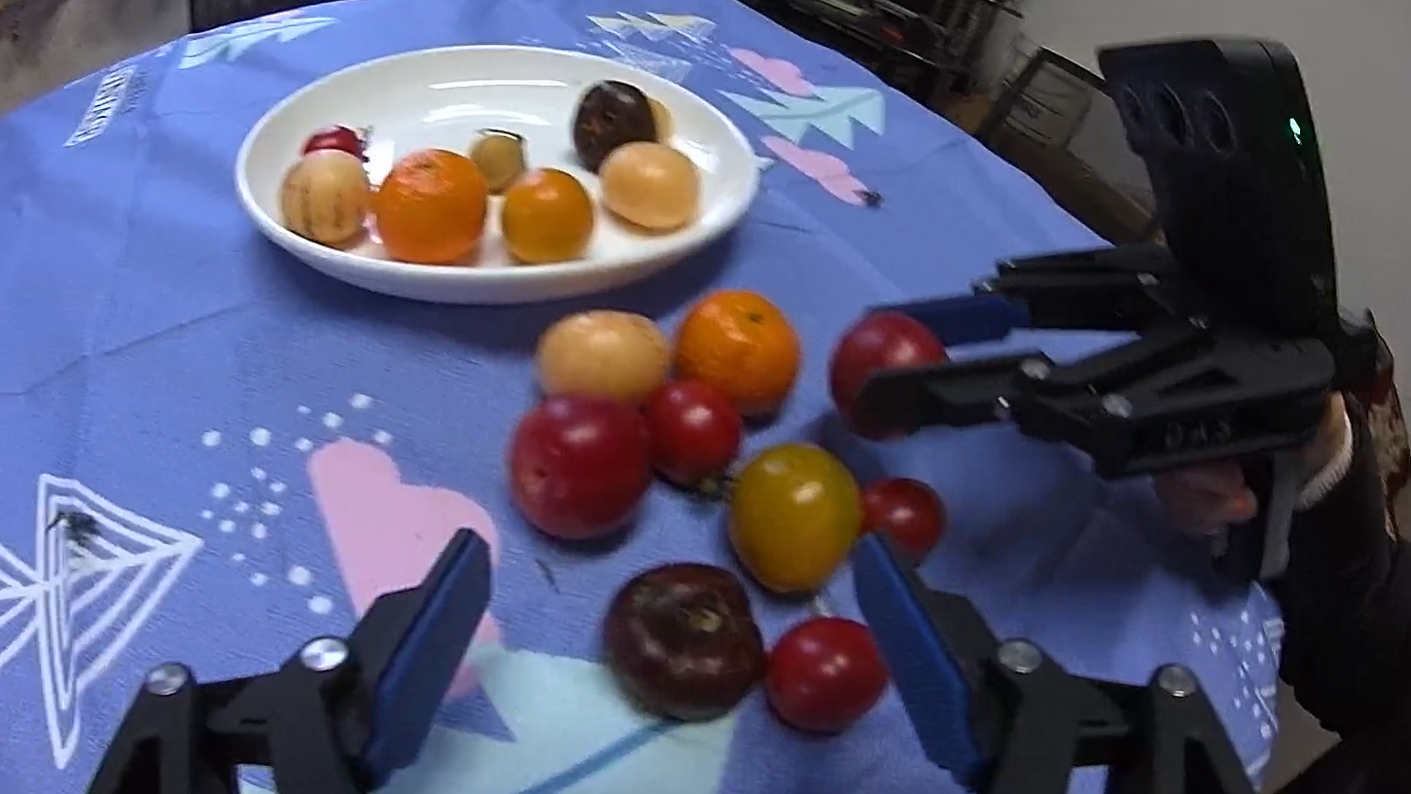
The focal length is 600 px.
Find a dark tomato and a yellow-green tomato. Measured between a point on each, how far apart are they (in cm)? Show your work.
Dark tomato: pixel (684, 638), depth ≈ 13.0 cm
Yellow-green tomato: pixel (793, 515), depth ≈ 14.9 cm
Difference in the image plane ≈ 3.8 cm
Depth difference = 14.9 - 13.0 = 1.9 cm
Distance = √(difference in the image plane² + depth difference²) = √(3.8² + 1.9²) = 4.2 cm
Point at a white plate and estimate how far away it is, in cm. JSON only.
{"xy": [495, 291], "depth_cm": 19.0}
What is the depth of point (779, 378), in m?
0.195
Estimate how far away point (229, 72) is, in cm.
33.8
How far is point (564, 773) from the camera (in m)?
0.117
